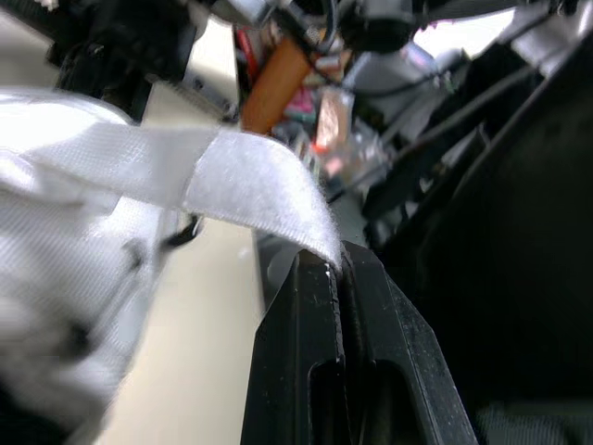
The spot at pixel (346, 311) is how far from the spot at pixel (393, 329), in cm? Roughly is fine. Just the number. 1
How far away does the spot at pixel (346, 311) sit from the point where this was shot, in cm? Roughly is fine. Just the number. 7
please estimate depth for the spot at pixel (315, 251)
Answer in cm. Roughly is fine. Just the number. 8
distance camera the spot at pixel (258, 21)
Answer in cm. Roughly is fine. Just the number. 14
I'd like the distance from the camera to the spot at pixel (90, 59). Answer in cm. Roughly is fine. Just the number. 15
Please tell me whether the spot at pixel (147, 32) or the spot at pixel (393, 329) is farther from the camera. spot at pixel (147, 32)
